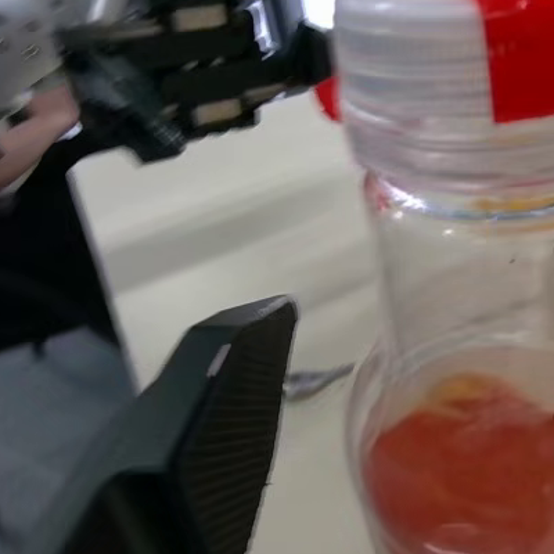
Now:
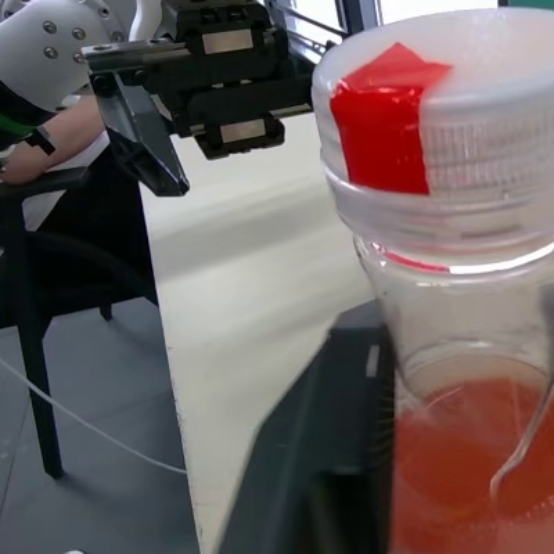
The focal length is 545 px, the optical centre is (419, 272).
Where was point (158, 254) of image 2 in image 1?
[114, 267]
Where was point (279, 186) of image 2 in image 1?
[234, 193]
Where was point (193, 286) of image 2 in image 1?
[157, 296]
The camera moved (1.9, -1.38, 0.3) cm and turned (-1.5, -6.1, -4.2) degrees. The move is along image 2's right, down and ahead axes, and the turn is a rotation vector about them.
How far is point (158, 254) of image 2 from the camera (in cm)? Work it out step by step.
Match in image 1: (114, 267)
Lens distortion: small
With the camera's turn undone = (114, 267) rotated by (1.5, 6.1, 4.2) degrees = (187, 234)
Disparity in x = 187 - 158 = 29 px
Pixels from centre = 187 - 419 = -232 px
Depth = (focal length * move right - pixels from centre * move ahead) / disparity = (545 * 1.9 - (-232) * 0.3) / 29 = (1035.5 - (-69.6)) / 29 = 1105.1 / 29 = 38.1 cm
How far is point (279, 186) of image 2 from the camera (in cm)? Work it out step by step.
Match in image 1: (234, 193)
Lens distortion: small
With the camera's turn undone = (234, 193) rotated by (1.5, 6.1, 4.2) degrees = (303, 170)
Disparity in x = 303 - 279 = 24 px
Pixels from centre = 303 - 419 = -116 px
Depth = (focal length * move right - pixels from centre * move ahead) / disparity = (545 * 1.9 - (-116) * 0.3) / 24 = (1035.5 - (-34.8)) / 24 = 1070.3 / 24 = 44.6 cm
